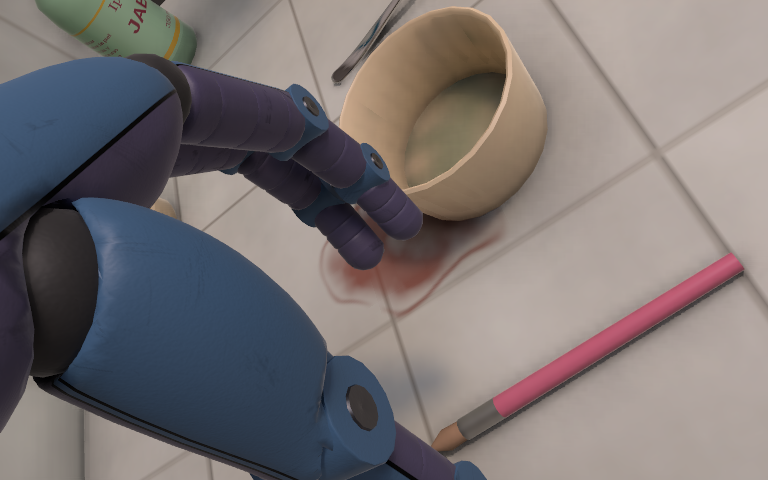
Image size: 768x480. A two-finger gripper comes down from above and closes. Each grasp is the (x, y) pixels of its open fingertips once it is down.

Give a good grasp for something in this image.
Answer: [[558, 332], [595, 398]]

